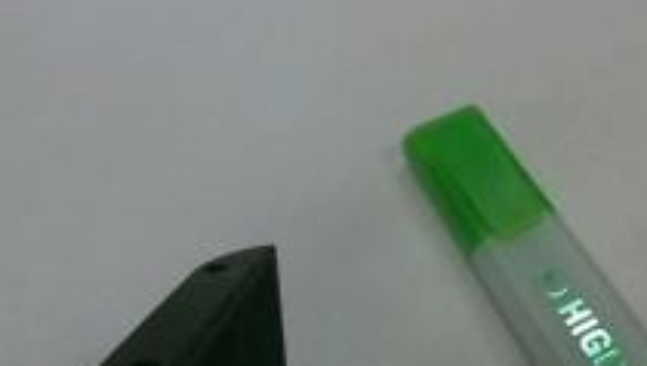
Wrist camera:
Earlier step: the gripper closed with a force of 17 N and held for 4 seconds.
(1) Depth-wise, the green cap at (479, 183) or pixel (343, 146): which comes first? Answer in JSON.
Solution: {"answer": "green cap at (479, 183)"}
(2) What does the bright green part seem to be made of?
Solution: It seems to be made of plastic.
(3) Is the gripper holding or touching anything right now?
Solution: No, the gripper does not appear to be holding or touching anything.
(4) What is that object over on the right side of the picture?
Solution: A green highlighter
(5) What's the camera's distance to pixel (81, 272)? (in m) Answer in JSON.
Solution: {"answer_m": 0.197}
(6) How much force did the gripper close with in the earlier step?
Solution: The gripper closed with a force of 17 N.
